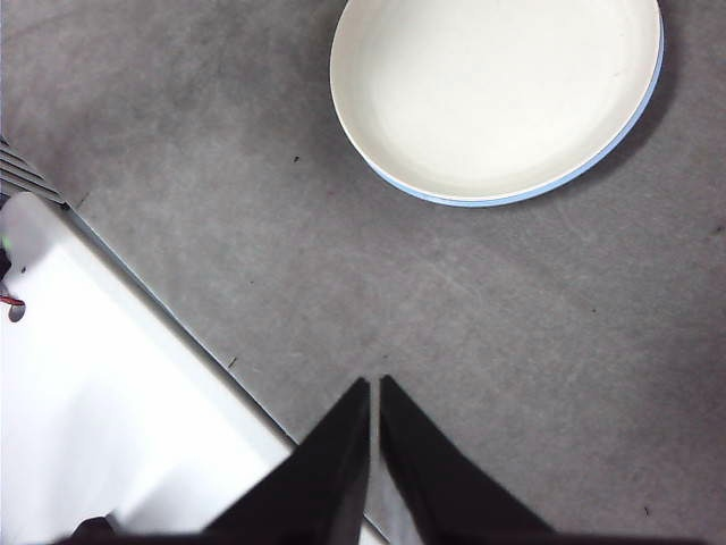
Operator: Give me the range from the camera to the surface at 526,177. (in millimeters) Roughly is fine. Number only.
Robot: 314
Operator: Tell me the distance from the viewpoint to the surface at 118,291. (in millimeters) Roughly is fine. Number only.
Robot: 407
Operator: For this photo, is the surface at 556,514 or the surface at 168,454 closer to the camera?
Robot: surface at 556,514
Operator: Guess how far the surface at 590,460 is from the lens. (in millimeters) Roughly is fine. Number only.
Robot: 274
